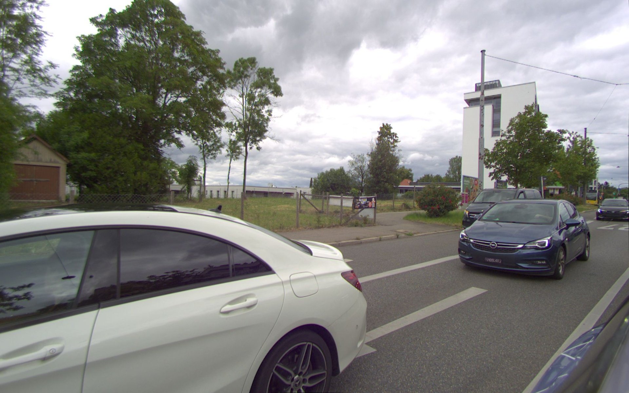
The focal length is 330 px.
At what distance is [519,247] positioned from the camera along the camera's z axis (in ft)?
19.1

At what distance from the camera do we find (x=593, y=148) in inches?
1673

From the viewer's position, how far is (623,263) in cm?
721

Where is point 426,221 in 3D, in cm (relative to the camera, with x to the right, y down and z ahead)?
(595, 142, 1671)

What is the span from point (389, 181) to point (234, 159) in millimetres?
30884

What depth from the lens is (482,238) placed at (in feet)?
20.7

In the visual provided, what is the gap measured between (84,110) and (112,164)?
3959mm

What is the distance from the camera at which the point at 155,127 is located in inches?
979

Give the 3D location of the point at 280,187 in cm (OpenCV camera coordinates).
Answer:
(-589, -97, 6531)

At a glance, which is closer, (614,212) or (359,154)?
(614,212)

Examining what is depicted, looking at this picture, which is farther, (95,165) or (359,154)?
(359,154)

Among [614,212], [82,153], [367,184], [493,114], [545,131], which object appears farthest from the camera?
[493,114]

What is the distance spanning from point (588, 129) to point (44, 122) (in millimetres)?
62677

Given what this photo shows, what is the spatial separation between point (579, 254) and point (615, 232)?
9.99 m

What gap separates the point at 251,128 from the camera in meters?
32.2

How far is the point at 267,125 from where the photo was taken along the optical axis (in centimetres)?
3219

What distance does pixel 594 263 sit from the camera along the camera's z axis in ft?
23.3

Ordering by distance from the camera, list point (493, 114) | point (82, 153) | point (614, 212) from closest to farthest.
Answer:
point (82, 153), point (614, 212), point (493, 114)

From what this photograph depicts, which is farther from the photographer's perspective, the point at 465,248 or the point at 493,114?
the point at 493,114

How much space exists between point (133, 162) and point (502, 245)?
22.8 meters

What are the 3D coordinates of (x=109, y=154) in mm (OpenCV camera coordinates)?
(-13076, -2439, 21223)

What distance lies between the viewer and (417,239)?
36.1 ft

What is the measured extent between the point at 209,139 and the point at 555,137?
112ft
